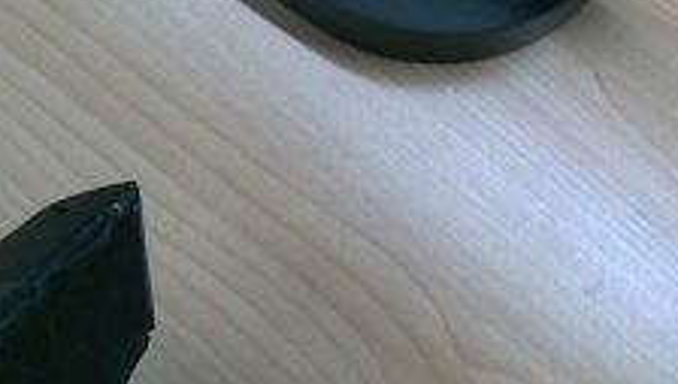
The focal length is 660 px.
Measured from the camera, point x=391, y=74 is 9.2 inches away.
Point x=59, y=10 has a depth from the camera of 9.7 inches.
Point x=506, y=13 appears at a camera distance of 9.3 inches.
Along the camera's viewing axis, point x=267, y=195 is 9.1 inches out.
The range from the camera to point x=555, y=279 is 8.6 inches.
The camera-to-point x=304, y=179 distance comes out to 9.1 inches.
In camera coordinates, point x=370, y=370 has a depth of 8.6 inches.
